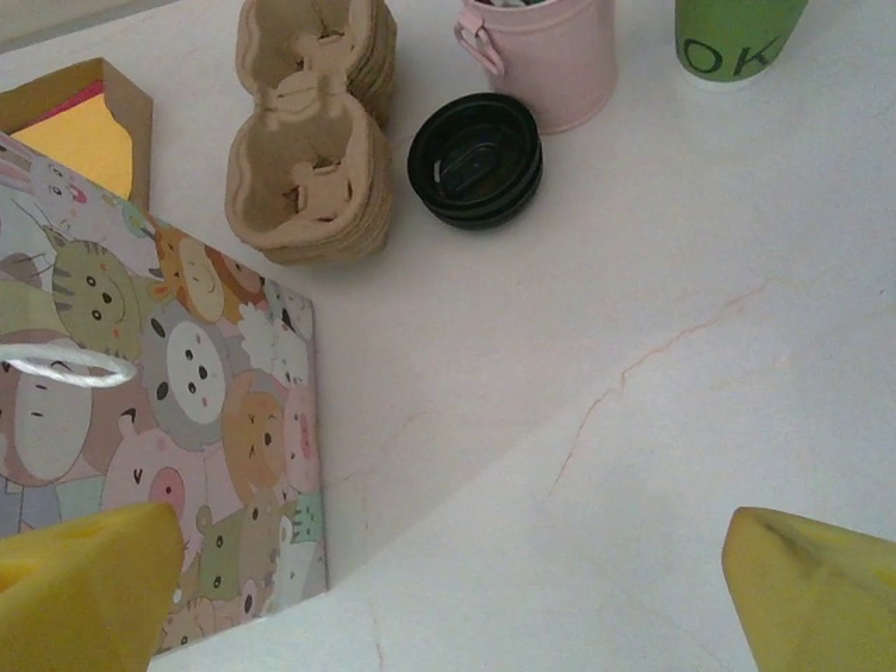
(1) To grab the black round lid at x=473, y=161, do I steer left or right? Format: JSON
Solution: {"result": "right"}
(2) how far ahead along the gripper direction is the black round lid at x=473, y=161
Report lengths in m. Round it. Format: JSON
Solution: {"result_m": 0.32}
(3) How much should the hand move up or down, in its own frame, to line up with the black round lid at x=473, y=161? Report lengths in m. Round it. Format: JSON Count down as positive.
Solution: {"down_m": -0.01}
